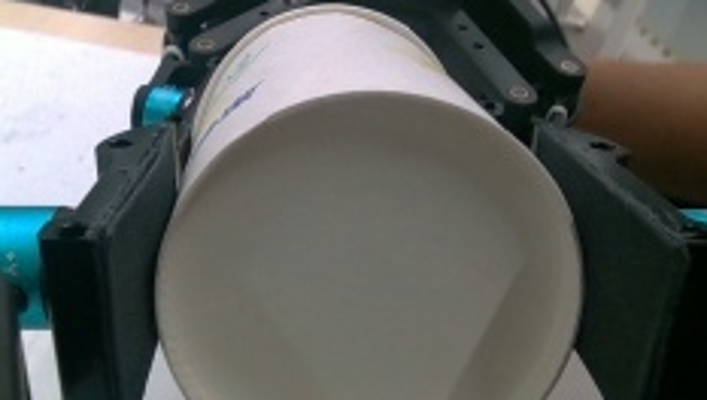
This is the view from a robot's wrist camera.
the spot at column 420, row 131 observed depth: 8 centimeters
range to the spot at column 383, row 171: 8 centimeters
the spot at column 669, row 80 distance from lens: 34 centimeters
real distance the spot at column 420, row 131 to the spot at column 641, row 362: 4 centimeters
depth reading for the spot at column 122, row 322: 8 centimeters
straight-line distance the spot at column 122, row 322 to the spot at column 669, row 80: 33 centimeters
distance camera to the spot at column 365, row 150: 8 centimeters
